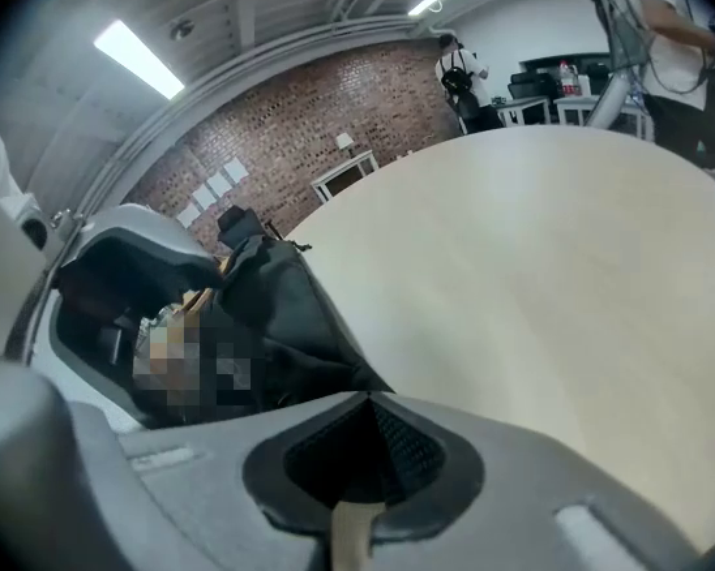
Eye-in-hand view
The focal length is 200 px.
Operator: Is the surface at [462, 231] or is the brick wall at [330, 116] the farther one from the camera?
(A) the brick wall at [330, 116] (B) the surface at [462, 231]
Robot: A
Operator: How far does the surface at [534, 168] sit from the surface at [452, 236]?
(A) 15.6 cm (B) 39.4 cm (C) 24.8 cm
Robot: C
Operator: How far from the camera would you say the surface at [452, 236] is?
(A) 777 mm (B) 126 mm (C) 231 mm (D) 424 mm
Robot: C
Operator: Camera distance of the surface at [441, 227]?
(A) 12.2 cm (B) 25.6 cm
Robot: B
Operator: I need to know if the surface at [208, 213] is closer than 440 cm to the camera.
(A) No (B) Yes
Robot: B
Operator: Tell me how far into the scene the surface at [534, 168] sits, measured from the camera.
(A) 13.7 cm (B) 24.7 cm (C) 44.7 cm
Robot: B
